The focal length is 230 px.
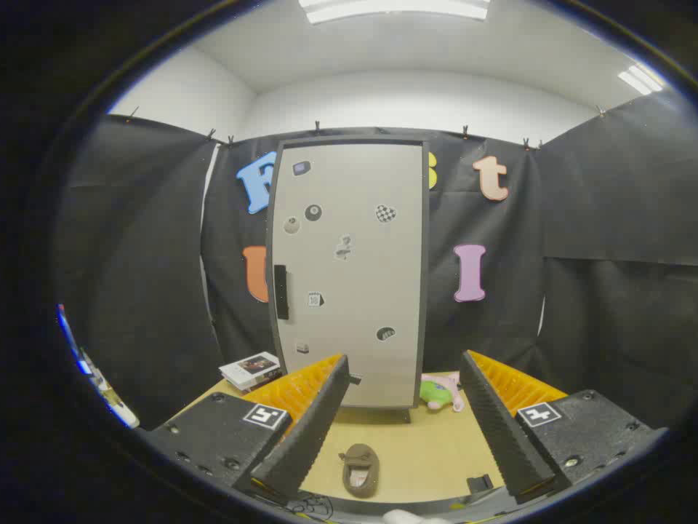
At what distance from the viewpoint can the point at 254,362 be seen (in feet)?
2.68

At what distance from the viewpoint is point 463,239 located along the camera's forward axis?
1.02 metres

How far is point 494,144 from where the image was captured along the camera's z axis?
95.9 centimetres

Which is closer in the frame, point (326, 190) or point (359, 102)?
point (326, 190)

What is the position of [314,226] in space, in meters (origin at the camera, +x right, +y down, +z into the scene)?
(-0.075, -0.085, 0.490)

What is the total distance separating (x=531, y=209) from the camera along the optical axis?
91.0 cm

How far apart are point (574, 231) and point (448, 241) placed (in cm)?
63.2

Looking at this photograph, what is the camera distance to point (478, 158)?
989 millimetres

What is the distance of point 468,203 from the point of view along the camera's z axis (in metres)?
0.99

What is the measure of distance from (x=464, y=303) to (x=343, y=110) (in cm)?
142.8

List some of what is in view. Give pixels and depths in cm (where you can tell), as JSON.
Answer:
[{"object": "small brown shoe", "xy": [360, 470]}, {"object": "shoe cabinet", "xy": [350, 269], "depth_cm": 48.4}, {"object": "wooden table", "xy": [427, 451]}, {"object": "dark handle", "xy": [280, 292]}]

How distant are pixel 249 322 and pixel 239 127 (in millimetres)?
1454

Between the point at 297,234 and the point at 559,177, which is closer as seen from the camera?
the point at 297,234

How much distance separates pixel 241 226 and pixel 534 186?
1.60m

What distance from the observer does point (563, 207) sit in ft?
2.33

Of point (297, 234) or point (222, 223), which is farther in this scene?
point (222, 223)

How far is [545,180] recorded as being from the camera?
813mm

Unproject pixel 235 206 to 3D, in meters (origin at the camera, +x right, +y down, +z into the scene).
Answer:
(-0.667, -0.355, 1.190)
